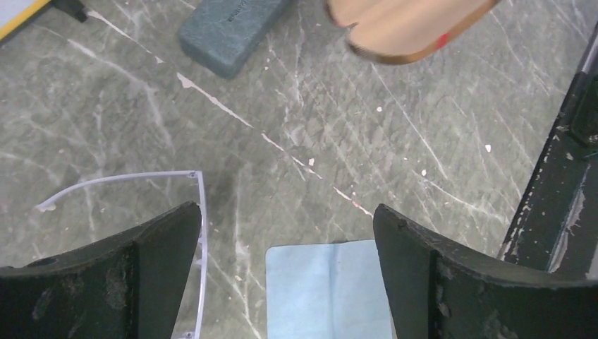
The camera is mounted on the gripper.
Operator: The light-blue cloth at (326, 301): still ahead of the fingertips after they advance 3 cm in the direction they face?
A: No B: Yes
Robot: A
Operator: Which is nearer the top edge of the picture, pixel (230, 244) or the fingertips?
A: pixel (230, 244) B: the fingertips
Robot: B
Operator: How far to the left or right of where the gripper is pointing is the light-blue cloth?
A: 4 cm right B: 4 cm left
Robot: A
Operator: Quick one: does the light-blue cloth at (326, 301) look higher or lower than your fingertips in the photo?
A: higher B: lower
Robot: B
